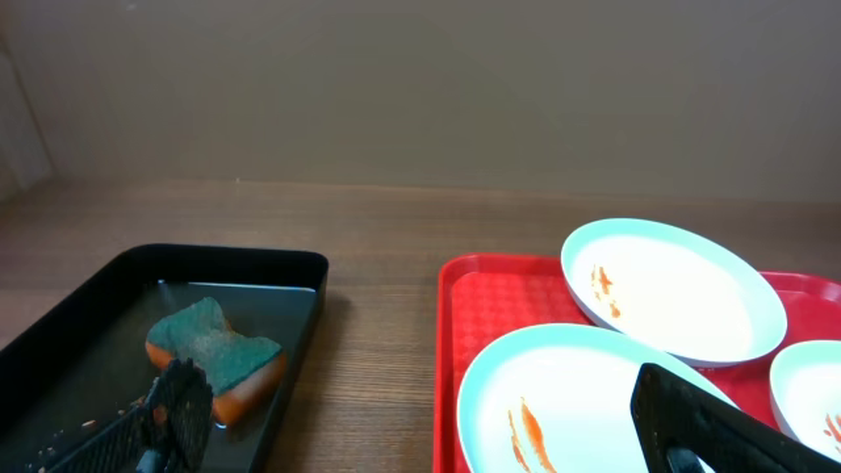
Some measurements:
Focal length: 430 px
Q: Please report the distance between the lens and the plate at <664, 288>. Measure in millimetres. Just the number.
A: 408
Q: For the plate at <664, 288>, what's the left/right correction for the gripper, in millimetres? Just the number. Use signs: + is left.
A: -234
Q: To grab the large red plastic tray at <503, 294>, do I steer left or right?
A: right
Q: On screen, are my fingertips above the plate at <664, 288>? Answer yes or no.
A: no
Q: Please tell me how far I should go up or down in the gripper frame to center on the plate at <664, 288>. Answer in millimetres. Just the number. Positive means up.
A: -152
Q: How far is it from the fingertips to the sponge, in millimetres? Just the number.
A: 220
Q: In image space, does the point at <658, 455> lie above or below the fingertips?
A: below
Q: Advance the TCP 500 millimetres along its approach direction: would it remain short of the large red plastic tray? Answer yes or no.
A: no
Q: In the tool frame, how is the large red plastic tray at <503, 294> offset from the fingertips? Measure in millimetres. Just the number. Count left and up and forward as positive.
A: -77, -152, 265
